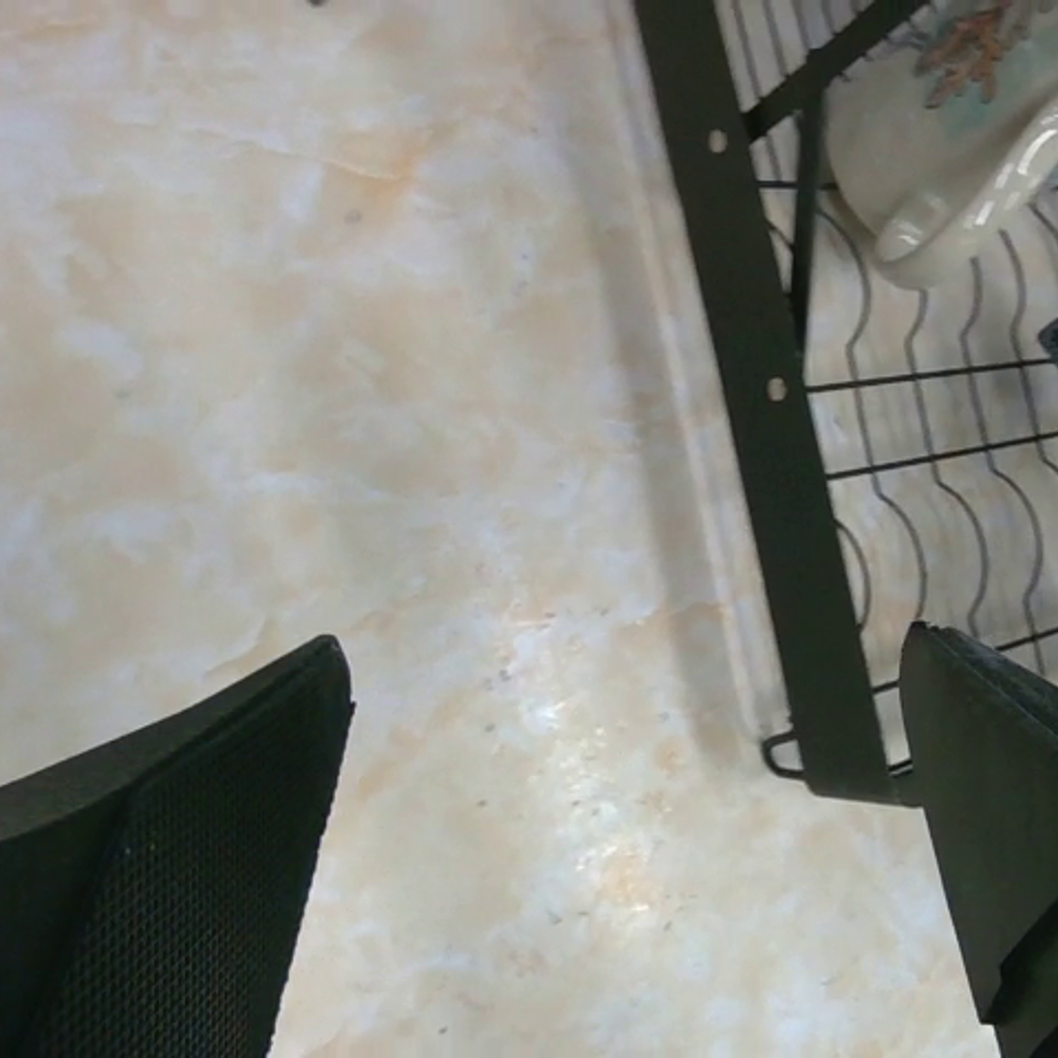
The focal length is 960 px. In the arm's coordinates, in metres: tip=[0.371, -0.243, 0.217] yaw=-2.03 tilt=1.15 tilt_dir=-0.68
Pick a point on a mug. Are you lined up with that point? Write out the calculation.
Mug: pixel (1001, 98)
Where the gripper would land, going straight down: (379, 702)
Gap right in the image ≈ 0.185 m
Gap up in the image ≈ 0.217 m
Image right, in the arm's axes = (cos(yaw), sin(yaw)) = (cos(-2.03), sin(-2.03)) = (-0.443, -0.896)
Image up, in the arm's axes = (-sin(yaw), cos(yaw)) = (0.896, -0.443)
Move = gap right * image right + gap up * image up = 0.185 * (-0.443, -0.896) + 0.217 * (0.896, -0.443) = (0.112, -0.262) m
Goal = tip + move = (0.371, -0.243) + (0.112, -0.262) = (0.483, -0.505) m
Distance to move = sqrt(0.112^2 + (-0.262)^2) = 0.285 m
Lined up (within 0.02 m)? 0.285 >= 0.02, so no
